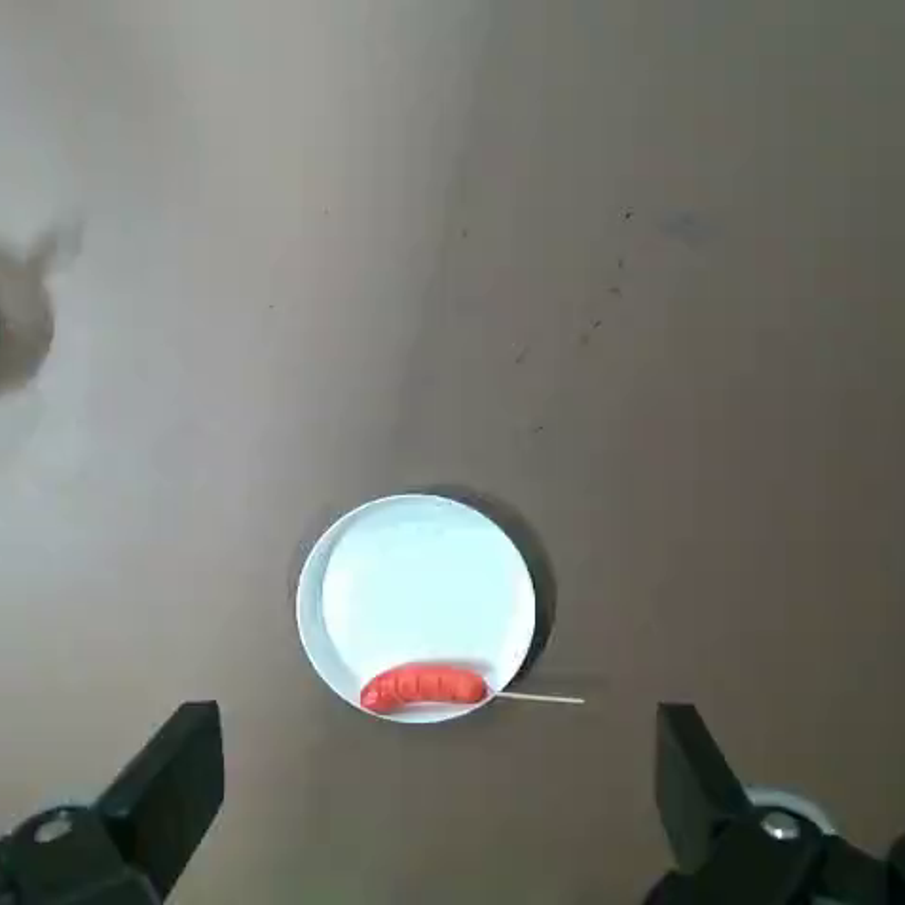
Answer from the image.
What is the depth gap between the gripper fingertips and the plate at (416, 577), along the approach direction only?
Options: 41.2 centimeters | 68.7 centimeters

41.2 centimeters

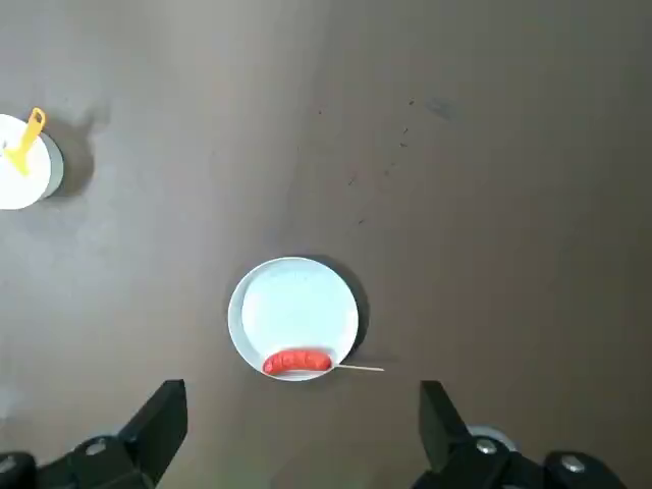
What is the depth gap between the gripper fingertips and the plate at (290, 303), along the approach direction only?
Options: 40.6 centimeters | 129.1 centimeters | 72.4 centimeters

40.6 centimeters

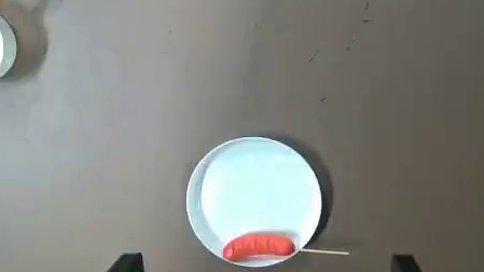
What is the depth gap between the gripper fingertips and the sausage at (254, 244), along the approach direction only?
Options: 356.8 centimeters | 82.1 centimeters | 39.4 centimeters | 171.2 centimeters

39.4 centimeters

